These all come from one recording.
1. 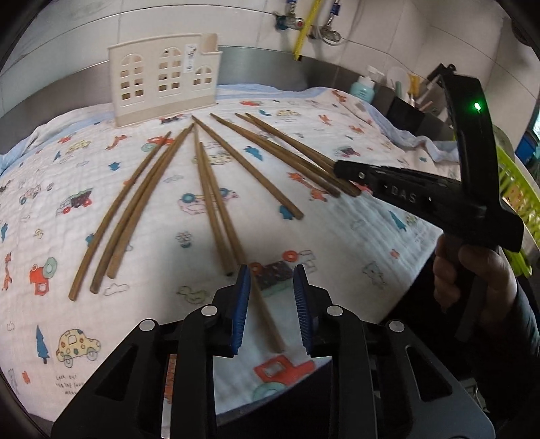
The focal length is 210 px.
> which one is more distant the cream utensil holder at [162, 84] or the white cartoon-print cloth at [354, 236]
The cream utensil holder.
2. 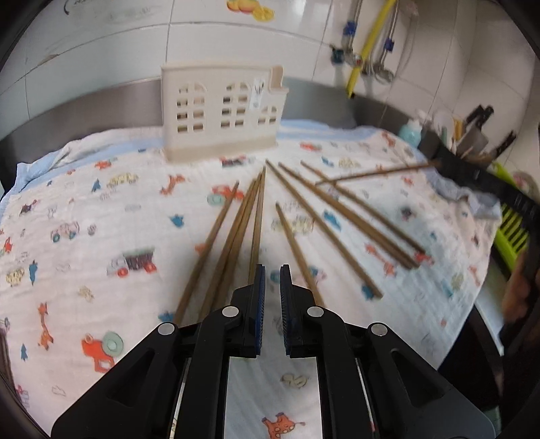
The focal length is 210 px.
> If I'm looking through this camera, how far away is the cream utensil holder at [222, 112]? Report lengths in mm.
253 millimetres.
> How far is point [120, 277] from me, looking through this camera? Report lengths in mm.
145 millimetres.
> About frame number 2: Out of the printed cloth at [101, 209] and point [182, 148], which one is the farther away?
Point [182, 148].
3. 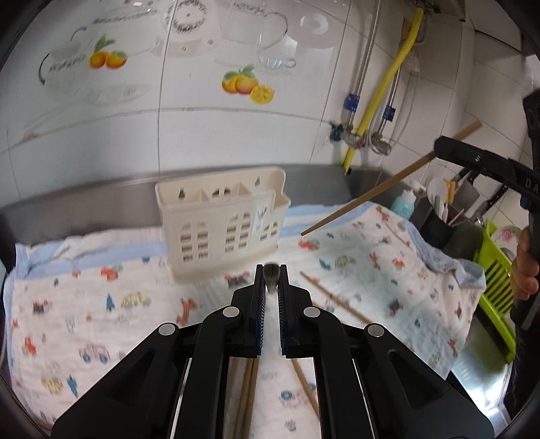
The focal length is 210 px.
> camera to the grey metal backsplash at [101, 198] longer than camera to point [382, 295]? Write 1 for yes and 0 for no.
0
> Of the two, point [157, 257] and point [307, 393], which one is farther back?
Point [157, 257].
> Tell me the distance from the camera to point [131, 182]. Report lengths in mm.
279 millimetres.
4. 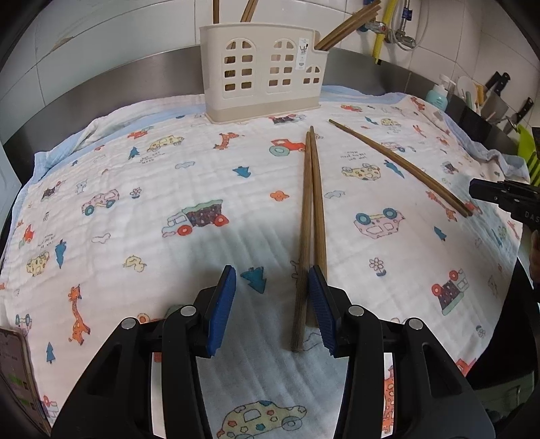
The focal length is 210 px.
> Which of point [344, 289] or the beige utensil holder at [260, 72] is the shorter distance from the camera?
Point [344, 289].
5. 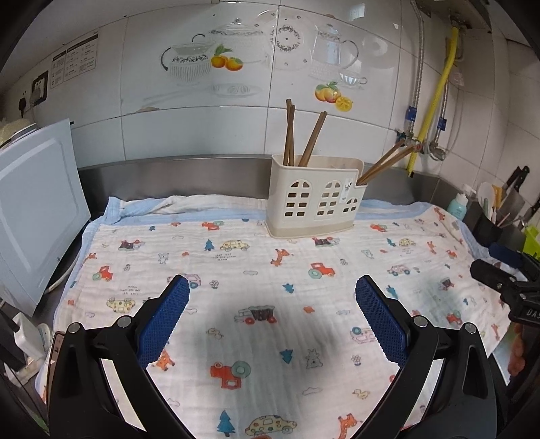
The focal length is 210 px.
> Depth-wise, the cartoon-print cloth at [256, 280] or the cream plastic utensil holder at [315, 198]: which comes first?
The cartoon-print cloth.
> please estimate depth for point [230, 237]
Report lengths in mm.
377 millimetres.
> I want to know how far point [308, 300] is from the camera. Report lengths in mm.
277 millimetres.
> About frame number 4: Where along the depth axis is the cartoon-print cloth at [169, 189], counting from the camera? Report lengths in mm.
174 millimetres.
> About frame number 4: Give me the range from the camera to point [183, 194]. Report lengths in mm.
171 millimetres.
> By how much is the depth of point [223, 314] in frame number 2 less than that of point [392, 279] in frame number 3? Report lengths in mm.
300 millimetres.
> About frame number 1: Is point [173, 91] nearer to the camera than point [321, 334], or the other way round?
Point [321, 334].
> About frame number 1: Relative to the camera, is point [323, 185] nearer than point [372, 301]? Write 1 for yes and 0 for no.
0
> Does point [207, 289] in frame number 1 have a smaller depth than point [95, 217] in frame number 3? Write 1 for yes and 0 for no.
1
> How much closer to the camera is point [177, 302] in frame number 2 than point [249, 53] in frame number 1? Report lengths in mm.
229 millimetres.
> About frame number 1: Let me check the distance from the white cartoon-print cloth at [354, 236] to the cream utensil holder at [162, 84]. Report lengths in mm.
343 millimetres.
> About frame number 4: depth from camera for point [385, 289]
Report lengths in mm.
126 millimetres.
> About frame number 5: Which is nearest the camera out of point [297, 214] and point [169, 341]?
Point [169, 341].
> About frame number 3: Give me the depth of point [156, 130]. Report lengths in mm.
276 millimetres.
